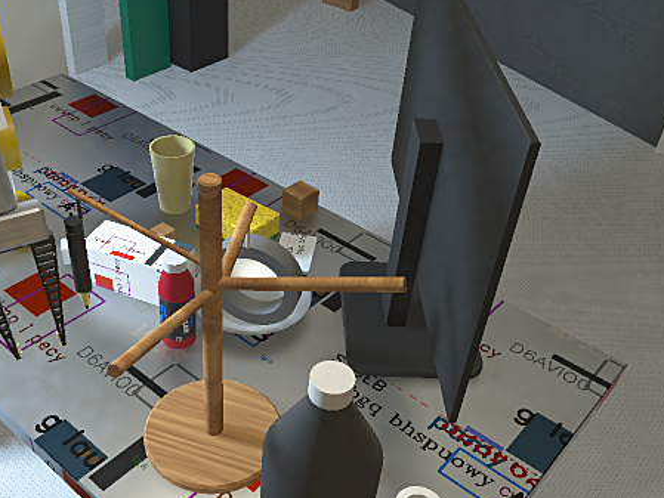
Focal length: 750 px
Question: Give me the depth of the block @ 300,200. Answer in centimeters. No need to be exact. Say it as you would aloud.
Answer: One hundred fifteen centimetres.

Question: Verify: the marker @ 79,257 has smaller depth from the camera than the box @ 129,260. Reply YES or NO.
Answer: YES.

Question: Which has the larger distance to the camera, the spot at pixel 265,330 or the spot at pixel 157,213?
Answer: The spot at pixel 157,213.

